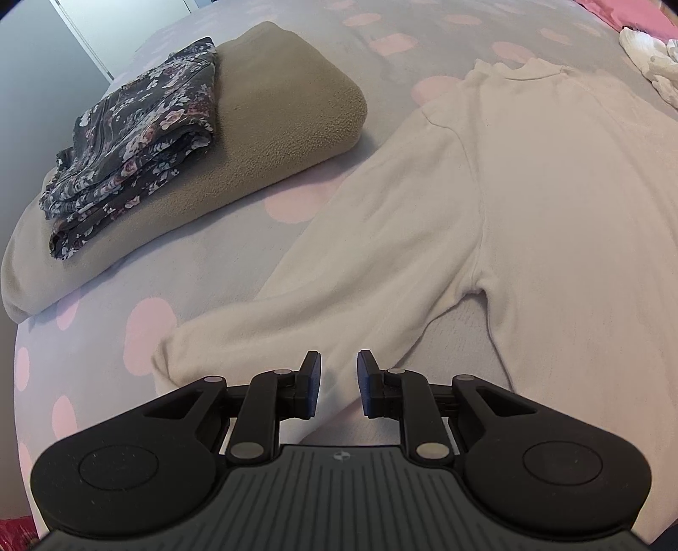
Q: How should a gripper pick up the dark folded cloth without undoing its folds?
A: It should grip all the folded layers together, lift slowly and keep the stack level.
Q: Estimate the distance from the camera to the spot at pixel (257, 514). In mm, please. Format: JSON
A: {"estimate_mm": 43}
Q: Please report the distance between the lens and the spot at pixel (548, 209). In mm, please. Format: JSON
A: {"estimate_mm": 208}
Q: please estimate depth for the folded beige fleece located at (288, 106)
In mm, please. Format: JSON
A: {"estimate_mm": 229}
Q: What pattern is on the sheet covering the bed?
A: The sheet is grey with pink dots.
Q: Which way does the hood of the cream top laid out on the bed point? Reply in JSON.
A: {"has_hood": false, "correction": "The cream top has no hood; it has a plain neckline."}
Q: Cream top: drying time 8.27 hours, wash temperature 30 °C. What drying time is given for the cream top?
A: The drying time given for the cream top is 8.27 hours.
